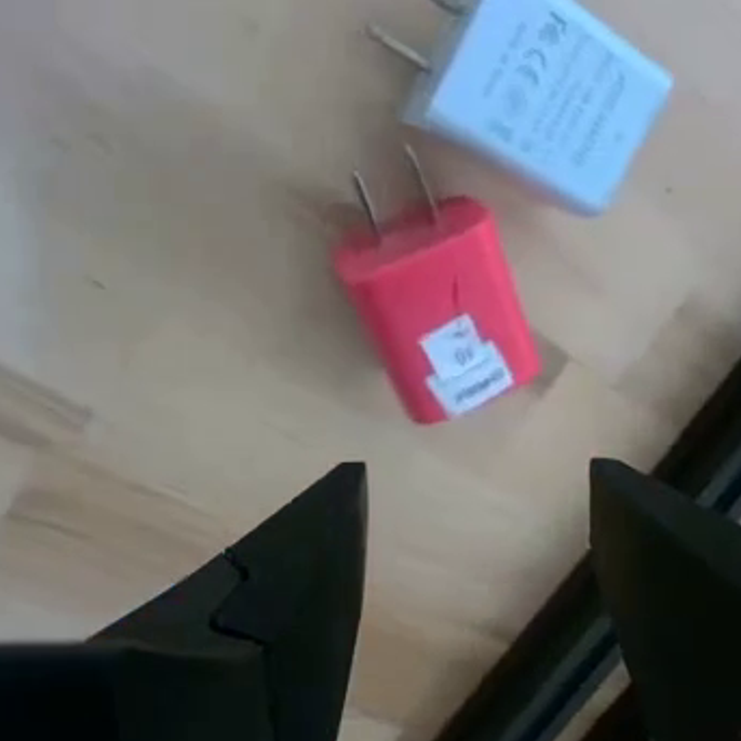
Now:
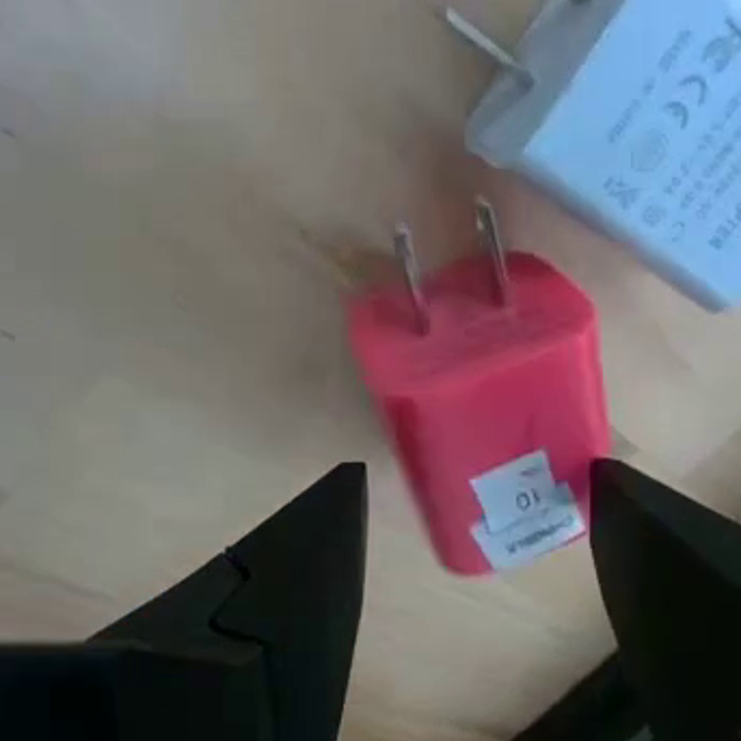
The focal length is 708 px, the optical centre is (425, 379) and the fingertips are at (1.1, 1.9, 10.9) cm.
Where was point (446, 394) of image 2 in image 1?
[391, 274]
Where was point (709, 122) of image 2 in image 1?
[553, 80]
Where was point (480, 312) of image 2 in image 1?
[418, 229]
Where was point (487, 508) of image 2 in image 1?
[435, 365]
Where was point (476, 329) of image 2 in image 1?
[413, 238]
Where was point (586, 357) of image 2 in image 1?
[489, 242]
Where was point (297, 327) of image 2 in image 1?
[296, 263]
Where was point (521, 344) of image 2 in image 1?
[442, 239]
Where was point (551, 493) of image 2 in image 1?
[480, 351]
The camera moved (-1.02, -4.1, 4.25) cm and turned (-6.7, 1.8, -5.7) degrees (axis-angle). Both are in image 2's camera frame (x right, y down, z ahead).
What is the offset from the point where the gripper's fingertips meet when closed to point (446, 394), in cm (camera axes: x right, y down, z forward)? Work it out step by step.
Same point in image 1: (391, 274)
Lens distortion: small
Without the rotation = (391, 274) rotated by (6.7, -1.8, 5.7) degrees = (383, 183)
Shift in y = 183 - 394 = -211 px
Pixels from centre = 183 - 379 = -196 px
Depth = (focal length · move down - pixels from centre · move ahead) / shift = (708 · (-4.1) - (-196) · 4.25) / (-211) = (-2902.8 - (-833)) / (-211) = -2069.8 / (-211) = 9.8 cm
Right of the camera = (x - centre x) · depth / focal length = (446 - 425) · 9.8 / 708 = 0.3 cm
Down from the camera = (y - centre y) · depth / focal length = (394 - 379) · 9.8 / 708 = 0.2 cm
Offset = (right, down, depth) - fingertips = (0.3, 0.2, 9.8) - (1.1, 1.9, 10.9) = (-0.8, -1.7, -1.1) cm
Between the fingers? no
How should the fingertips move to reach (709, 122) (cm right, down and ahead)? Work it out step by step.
Same point in image 1: (553, 80)
Lens distortion: small
Without the rotation = (553, 80) rotated by (6.7, -1.8, 5.7) degrees = (572, -7)
Shift in x = 572 - 709 = -137 px
Pixels from centre = 572 - 425 = 147 px
Depth = (focal length · move right - pixels from centre · move ahead) / shift = (708 · (-1.02) - 147 · 4.25) / (-137) = (-722.16 - 624.75) / (-137) = -1346.91 / (-137) = 9.8 cm
Right of the camera = (x - centre x) · depth / focal length = (709 - 425) · 9.8 / 708 = 3.9 cm
Down from the camera = (y - centre y) · depth / focal length = (122 - 379) · 9.8 / 708 = -3.6 cm
Offset = (right, down, depth) - fingertips = (3.9, -3.6, 9.8) - (1.1, 1.9, 10.9) = (2.8, -5.5, -1.1) cm
Between the fingers? no
